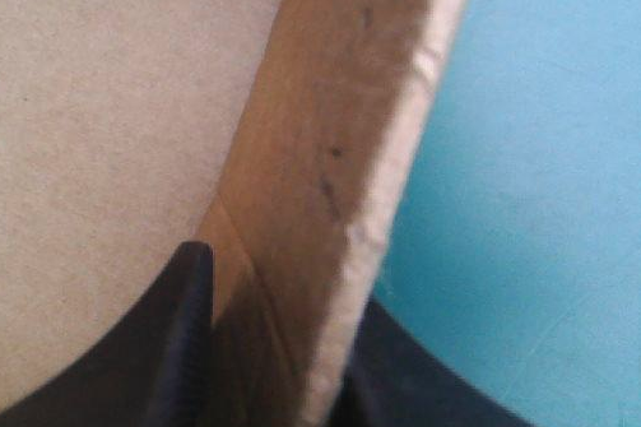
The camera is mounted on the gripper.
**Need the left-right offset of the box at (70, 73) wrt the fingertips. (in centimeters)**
Best guess: 5 centimeters to the left.

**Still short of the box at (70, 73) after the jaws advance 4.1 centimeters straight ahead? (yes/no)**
Yes

